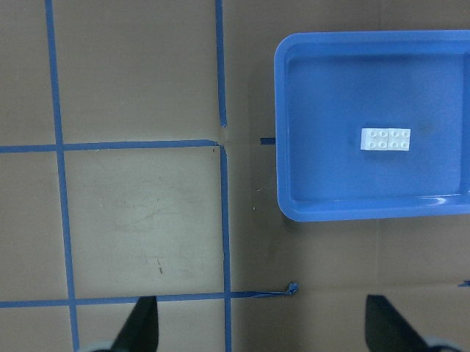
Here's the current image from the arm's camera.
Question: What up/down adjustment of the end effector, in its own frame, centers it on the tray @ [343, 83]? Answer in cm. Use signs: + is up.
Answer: 15.6

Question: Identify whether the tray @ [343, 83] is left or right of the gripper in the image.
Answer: right

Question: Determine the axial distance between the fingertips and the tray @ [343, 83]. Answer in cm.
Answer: 36.7

